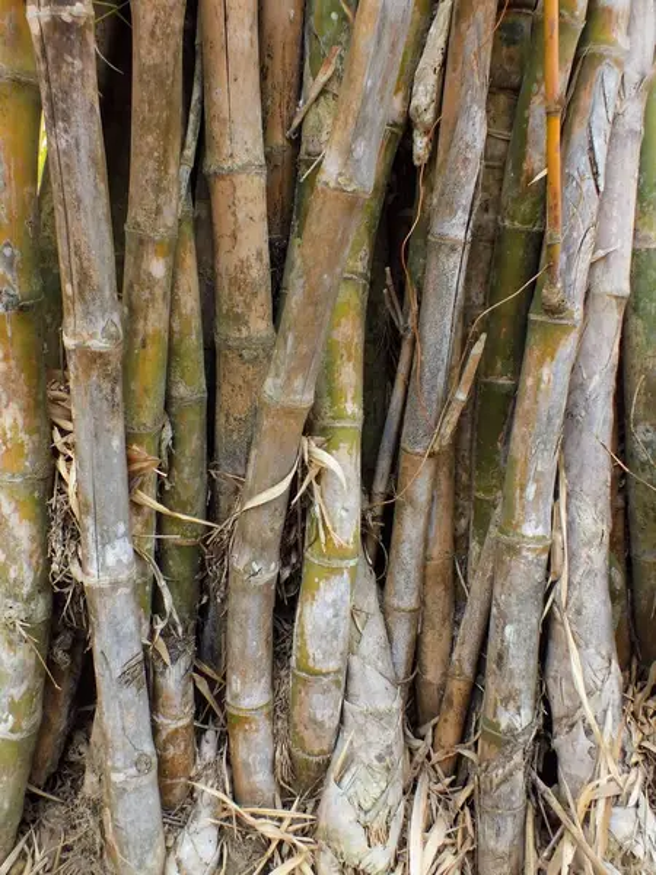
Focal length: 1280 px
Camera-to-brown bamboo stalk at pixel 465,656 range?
2.22 m
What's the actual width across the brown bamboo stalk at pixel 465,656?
0.05 m
